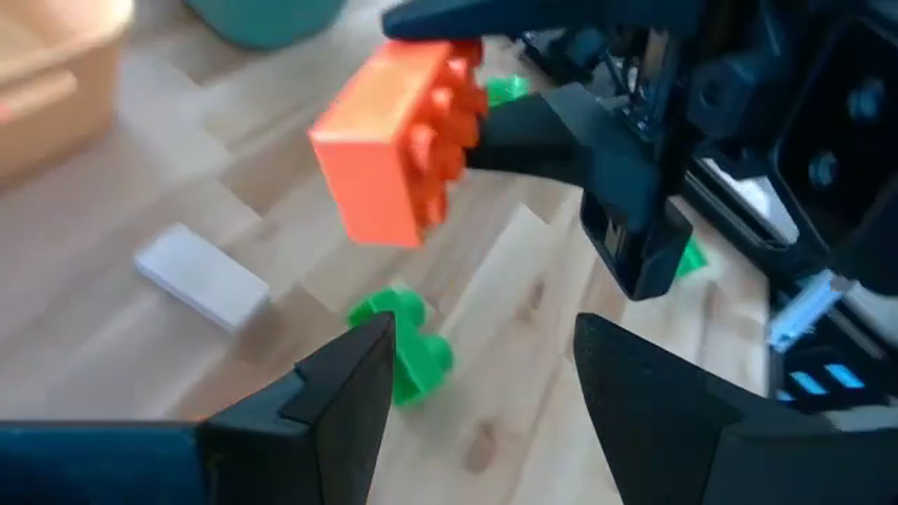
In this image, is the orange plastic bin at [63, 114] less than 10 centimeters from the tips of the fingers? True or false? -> false
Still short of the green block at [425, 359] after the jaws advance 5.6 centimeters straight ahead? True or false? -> true
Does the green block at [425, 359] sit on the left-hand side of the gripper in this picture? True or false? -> true
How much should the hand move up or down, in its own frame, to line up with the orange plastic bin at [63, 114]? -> 4.6 centimeters up
